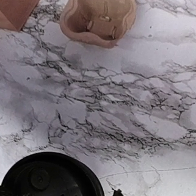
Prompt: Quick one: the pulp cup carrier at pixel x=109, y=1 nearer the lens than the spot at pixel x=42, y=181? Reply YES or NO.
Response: NO.

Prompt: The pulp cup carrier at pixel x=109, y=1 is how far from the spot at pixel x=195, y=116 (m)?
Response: 0.209 m.

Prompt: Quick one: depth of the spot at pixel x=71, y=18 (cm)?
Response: 29.0 cm.

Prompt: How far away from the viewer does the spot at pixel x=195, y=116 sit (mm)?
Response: 273 mm.

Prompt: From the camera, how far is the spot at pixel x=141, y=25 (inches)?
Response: 12.7 in.

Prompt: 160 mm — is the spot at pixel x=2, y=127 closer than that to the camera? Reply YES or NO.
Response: NO.

